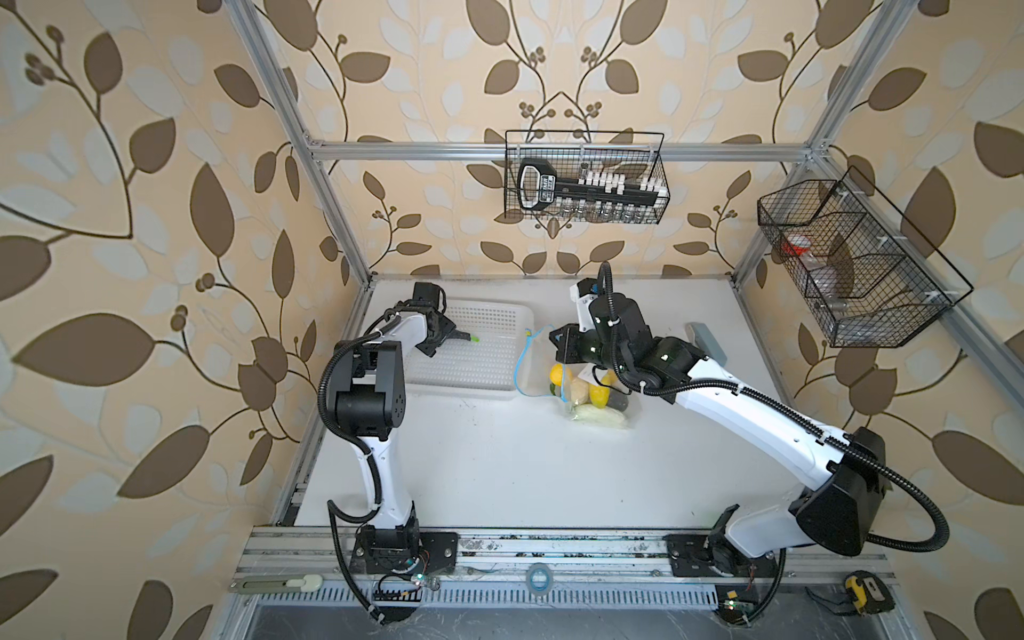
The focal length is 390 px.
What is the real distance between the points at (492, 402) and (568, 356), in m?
0.377
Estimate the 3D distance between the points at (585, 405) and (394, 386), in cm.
47.4
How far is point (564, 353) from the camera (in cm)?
65.2
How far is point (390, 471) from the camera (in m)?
0.597
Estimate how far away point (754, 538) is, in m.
0.597
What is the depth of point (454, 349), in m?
1.063
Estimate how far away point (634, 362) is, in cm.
56.6
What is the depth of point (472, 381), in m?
1.003
